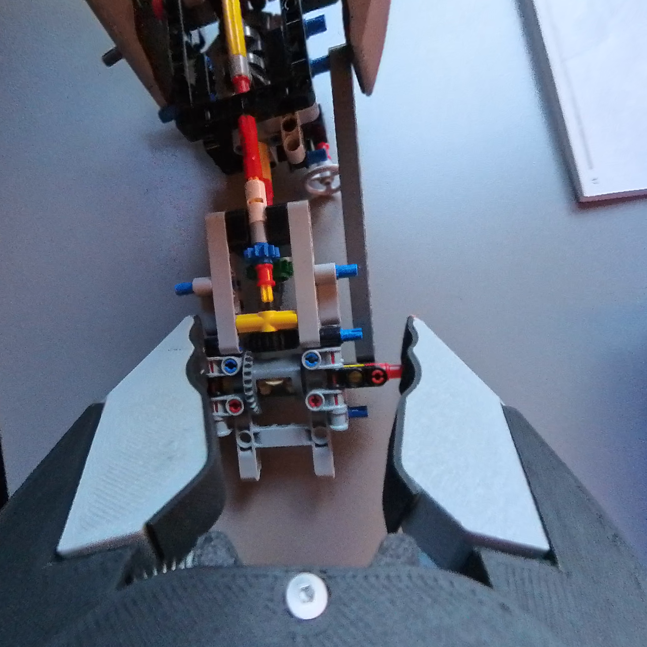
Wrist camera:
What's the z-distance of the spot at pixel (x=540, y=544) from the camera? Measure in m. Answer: about 0.059 m
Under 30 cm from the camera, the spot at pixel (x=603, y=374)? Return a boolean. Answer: true
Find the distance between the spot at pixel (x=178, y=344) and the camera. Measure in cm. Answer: about 10.9 cm
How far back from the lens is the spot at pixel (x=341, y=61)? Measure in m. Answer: about 0.137 m
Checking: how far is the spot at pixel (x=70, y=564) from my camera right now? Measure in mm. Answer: about 51 mm
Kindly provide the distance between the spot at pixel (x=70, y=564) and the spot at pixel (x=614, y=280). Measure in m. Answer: about 0.231 m
